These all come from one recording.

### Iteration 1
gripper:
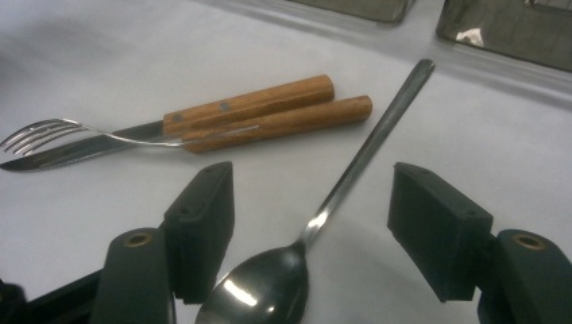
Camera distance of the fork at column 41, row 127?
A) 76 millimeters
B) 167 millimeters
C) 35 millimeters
B) 167 millimeters
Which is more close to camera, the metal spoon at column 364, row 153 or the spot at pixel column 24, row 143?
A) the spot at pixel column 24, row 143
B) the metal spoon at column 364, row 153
B) the metal spoon at column 364, row 153
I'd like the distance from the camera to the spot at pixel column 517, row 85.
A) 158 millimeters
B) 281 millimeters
A) 158 millimeters
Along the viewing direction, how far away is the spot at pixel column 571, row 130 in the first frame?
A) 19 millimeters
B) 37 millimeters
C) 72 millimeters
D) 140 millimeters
D) 140 millimeters
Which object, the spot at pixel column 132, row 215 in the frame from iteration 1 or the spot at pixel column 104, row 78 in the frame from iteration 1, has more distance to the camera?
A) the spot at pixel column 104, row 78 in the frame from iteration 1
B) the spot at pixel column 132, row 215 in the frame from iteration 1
A) the spot at pixel column 104, row 78 in the frame from iteration 1

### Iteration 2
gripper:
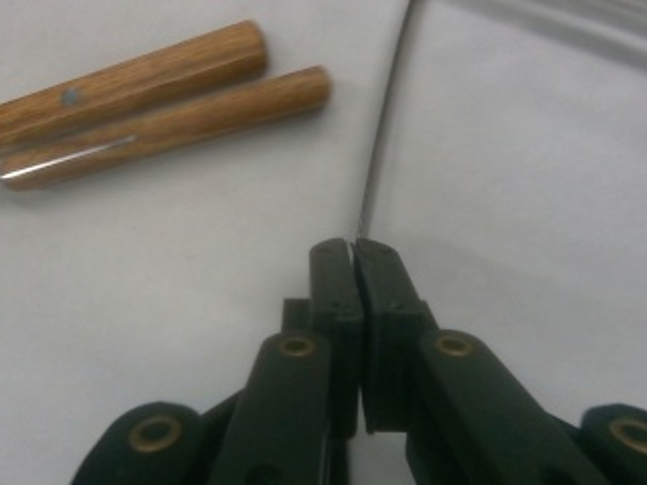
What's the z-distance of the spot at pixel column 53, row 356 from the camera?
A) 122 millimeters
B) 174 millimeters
A) 122 millimeters
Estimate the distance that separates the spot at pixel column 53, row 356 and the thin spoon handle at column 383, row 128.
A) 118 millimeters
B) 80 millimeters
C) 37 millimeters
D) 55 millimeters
A) 118 millimeters
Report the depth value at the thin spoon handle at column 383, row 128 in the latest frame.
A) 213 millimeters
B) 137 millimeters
B) 137 millimeters
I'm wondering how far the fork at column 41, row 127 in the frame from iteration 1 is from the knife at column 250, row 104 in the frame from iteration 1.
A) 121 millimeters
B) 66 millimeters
A) 121 millimeters

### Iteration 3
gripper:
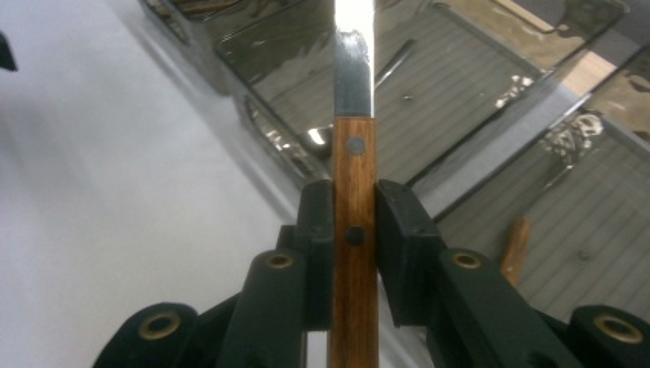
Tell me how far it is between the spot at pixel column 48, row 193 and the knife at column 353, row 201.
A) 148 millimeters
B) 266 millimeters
B) 266 millimeters
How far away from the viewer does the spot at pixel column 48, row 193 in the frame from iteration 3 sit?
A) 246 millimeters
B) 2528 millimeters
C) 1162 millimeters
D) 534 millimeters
A) 246 millimeters
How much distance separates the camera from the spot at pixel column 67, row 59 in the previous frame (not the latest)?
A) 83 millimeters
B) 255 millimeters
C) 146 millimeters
C) 146 millimeters
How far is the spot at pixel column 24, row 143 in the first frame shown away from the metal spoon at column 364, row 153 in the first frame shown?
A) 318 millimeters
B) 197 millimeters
B) 197 millimeters
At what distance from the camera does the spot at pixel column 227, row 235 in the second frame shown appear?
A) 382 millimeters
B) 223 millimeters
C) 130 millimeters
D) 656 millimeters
C) 130 millimeters
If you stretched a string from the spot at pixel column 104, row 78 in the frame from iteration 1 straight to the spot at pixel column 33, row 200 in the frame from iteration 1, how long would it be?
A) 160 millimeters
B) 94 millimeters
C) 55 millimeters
B) 94 millimeters
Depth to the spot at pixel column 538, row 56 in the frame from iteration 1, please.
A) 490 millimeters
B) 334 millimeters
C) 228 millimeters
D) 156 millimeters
D) 156 millimeters
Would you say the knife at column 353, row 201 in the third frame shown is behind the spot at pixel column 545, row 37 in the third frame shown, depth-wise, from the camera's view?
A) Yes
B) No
B) No
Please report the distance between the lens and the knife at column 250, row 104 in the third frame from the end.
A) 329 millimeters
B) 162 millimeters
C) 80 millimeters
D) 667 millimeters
B) 162 millimeters
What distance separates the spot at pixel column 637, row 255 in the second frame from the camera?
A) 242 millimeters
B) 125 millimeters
B) 125 millimeters
